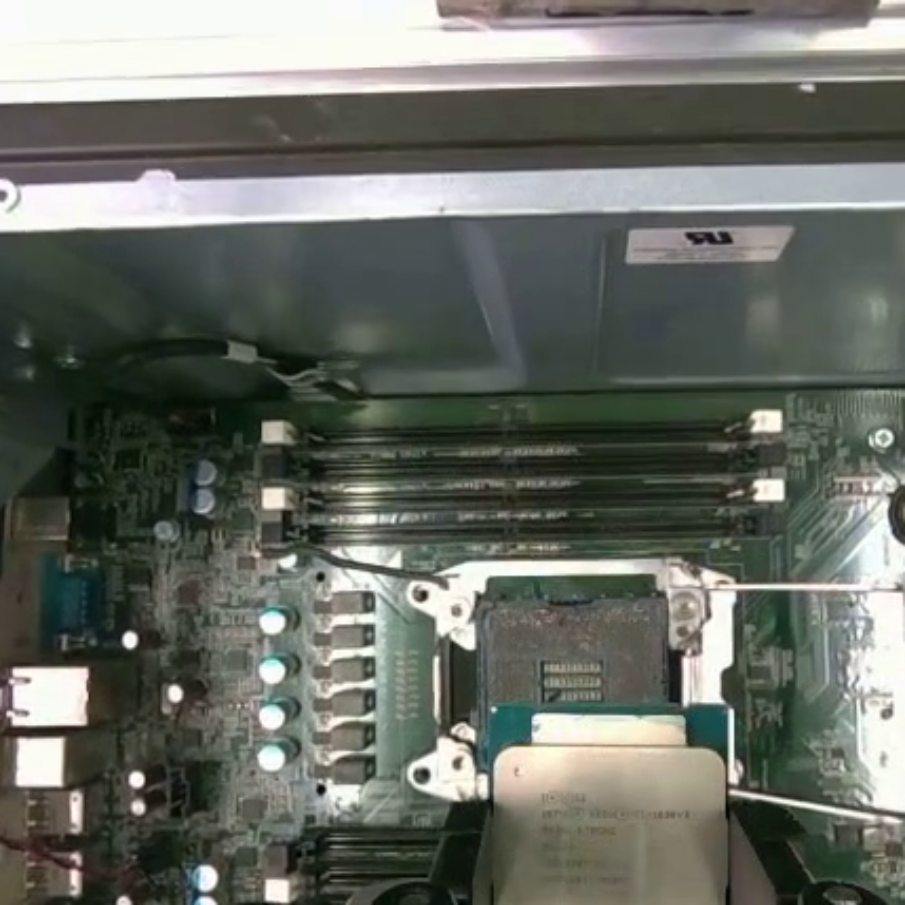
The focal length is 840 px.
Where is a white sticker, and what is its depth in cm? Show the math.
Location: (749, 243)
Edges: (627, 244), (785, 244)
Size in the image = 785 - 627 = 158 px
Actual size ≈ 3.0 cm
Distance from the camera = focal length × actual size / size in the image = 840 × 3.0 / 158 = 15.9 cm
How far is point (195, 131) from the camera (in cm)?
11.9
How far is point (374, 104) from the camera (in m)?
0.119
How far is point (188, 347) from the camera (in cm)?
21.4
